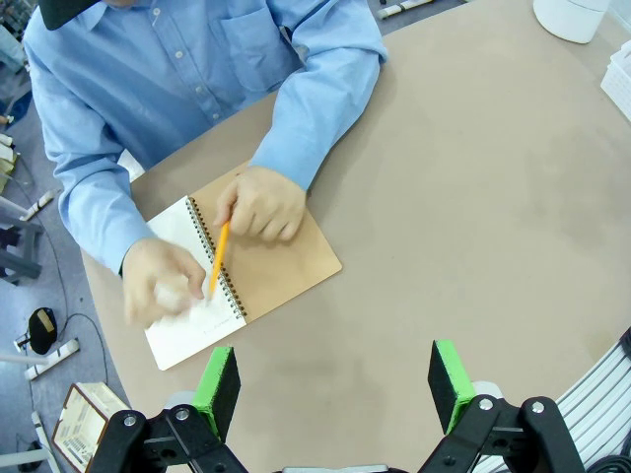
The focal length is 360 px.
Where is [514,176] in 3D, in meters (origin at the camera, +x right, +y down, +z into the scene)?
(0.273, -0.087, 0.429)

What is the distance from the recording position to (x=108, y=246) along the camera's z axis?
406 millimetres

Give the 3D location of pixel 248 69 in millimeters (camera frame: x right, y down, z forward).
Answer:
(-103, -273, 517)

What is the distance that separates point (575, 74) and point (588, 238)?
12.11 inches

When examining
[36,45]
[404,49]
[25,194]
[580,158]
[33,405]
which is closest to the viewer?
[36,45]

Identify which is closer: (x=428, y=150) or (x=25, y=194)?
(x=428, y=150)

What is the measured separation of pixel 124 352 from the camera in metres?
0.459

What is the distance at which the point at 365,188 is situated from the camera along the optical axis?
46.1 cm

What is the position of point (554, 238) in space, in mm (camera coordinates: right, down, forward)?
(317, -2, 396)

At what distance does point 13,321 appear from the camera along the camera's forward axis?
5.139 feet

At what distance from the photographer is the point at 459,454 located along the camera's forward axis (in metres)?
0.073

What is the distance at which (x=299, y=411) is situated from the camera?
399 millimetres

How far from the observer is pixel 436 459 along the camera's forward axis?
0.072m

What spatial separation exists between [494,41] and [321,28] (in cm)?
31.1

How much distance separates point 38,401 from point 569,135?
2386 millimetres

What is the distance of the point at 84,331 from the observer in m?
1.446

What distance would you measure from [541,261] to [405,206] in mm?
196

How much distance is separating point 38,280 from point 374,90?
2.019 metres

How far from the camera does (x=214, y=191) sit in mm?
498

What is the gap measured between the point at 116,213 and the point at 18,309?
6.402 ft

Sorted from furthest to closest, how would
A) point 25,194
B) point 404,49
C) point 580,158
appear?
1. point 25,194
2. point 404,49
3. point 580,158

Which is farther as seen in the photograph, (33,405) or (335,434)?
(33,405)

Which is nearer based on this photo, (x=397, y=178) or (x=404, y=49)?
(x=397, y=178)
